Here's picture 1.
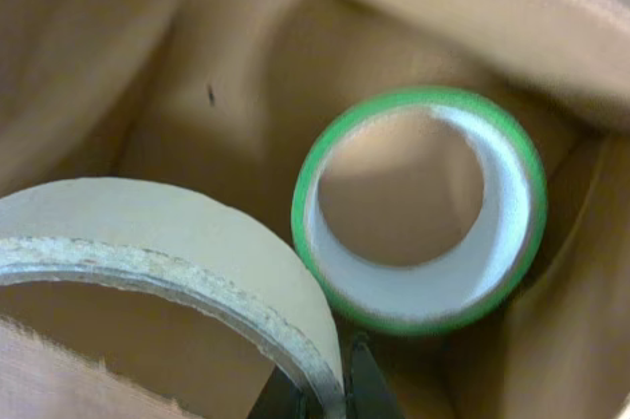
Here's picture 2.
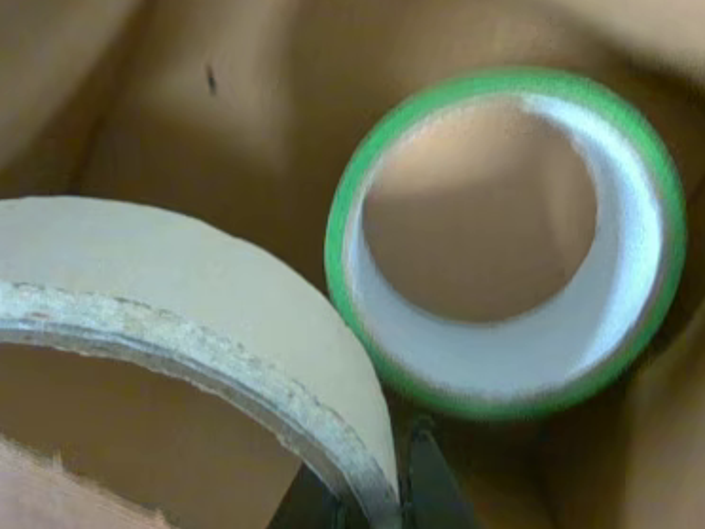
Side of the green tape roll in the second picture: right.
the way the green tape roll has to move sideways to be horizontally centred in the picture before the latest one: left.
